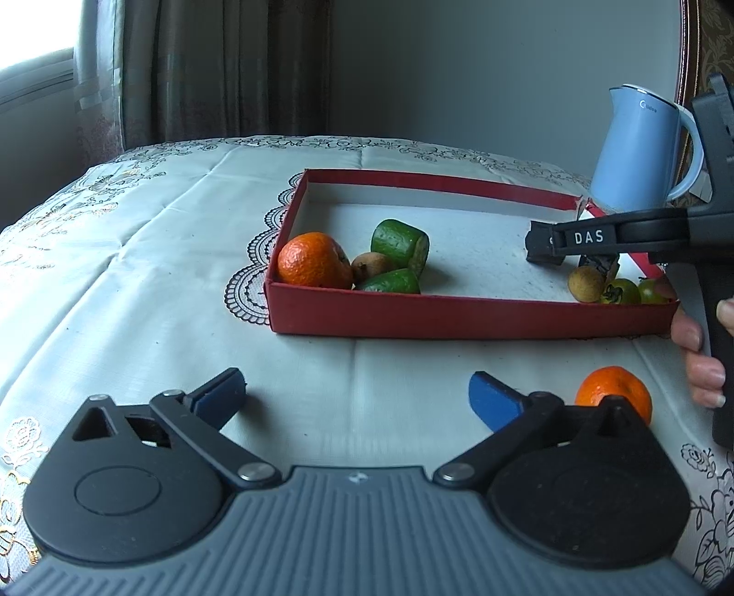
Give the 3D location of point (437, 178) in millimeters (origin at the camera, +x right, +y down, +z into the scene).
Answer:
(77, -111, 317)

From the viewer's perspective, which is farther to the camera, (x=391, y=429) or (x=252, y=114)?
(x=252, y=114)

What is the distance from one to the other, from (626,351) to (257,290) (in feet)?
0.851

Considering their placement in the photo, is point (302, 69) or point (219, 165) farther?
point (302, 69)

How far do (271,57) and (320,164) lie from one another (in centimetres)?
82.2

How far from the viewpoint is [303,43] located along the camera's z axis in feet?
3.154

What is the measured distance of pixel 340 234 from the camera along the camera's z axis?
27.3 cm

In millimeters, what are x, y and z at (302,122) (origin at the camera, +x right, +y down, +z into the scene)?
(-210, -629, 1152)

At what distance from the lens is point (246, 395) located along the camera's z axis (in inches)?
5.86

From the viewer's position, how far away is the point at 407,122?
1.133m

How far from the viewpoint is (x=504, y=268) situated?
0.825 ft

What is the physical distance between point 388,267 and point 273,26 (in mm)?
1129

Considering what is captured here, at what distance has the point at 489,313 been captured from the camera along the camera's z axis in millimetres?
170

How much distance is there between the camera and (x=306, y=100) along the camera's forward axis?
1.126 meters

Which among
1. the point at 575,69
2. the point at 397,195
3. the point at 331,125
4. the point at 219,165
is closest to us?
the point at 397,195

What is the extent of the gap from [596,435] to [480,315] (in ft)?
0.359

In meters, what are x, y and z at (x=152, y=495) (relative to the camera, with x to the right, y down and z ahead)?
(-0.038, 0.038, 0.047)

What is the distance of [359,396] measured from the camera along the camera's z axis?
0.154 metres

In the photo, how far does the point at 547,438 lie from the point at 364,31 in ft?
4.390

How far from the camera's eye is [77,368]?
14.2cm

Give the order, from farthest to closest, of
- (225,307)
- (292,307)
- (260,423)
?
(225,307)
(292,307)
(260,423)

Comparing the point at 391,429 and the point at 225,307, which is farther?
the point at 225,307

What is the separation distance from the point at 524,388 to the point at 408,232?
0.118 m
